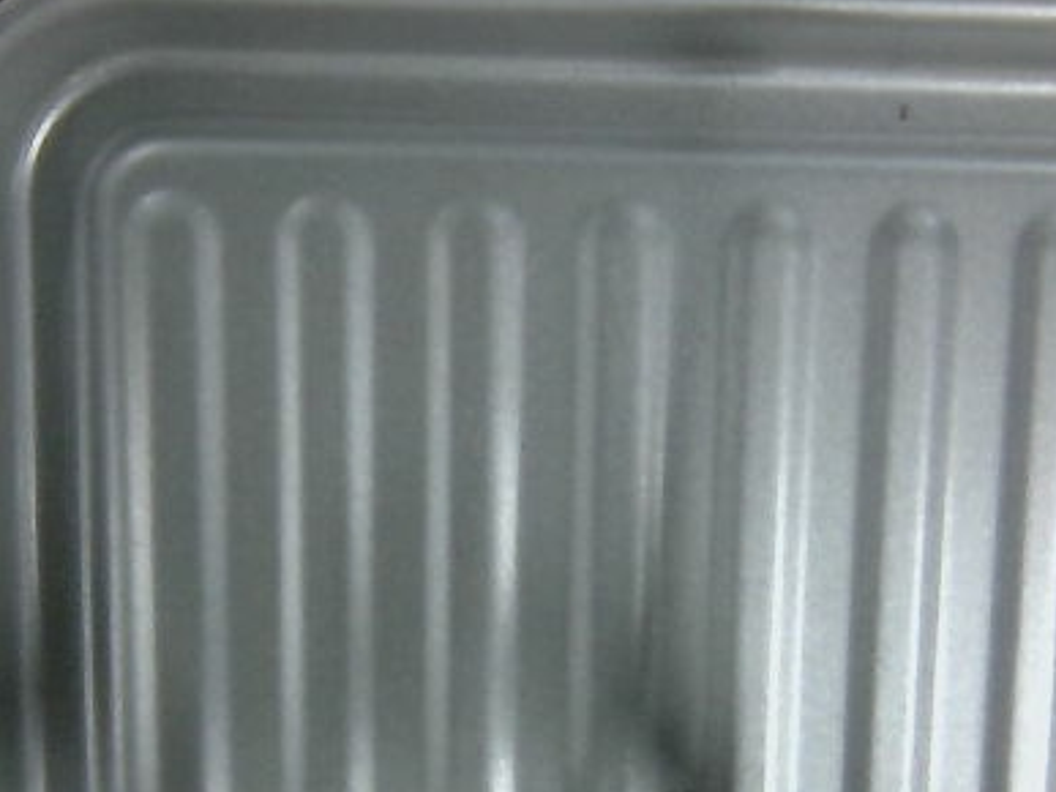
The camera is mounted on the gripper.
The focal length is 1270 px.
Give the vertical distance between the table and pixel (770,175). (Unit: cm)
It's 0.0 centimeters up.

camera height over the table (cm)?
The camera is at 17.8 centimeters.

